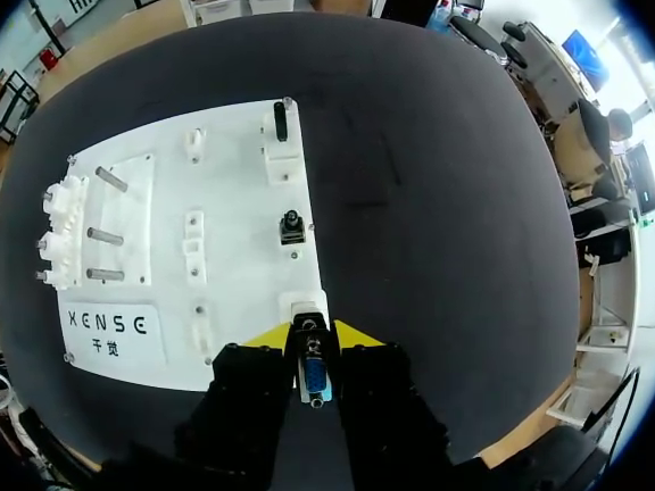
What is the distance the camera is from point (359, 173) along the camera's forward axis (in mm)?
204

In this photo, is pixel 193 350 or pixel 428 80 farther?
pixel 428 80

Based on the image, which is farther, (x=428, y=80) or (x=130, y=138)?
(x=428, y=80)

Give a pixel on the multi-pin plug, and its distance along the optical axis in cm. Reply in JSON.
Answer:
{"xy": [313, 379], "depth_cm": 9.7}

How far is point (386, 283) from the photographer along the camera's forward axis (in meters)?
0.193

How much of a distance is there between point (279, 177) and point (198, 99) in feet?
0.464

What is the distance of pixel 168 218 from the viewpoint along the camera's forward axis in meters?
0.167

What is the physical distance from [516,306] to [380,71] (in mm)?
327

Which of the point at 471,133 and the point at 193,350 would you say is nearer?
the point at 193,350

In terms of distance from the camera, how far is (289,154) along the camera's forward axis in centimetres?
16.9

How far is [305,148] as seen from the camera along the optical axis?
201 millimetres

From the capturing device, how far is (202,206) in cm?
17.3

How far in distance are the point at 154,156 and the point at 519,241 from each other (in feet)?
1.329

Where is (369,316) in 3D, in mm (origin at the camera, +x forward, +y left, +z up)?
(187, -34, -58)

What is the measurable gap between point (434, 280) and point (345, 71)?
0.804 feet

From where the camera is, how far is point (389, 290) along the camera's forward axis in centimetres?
19.3

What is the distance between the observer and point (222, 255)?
0.171 metres

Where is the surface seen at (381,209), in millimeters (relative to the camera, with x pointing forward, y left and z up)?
(202, -46, 31)
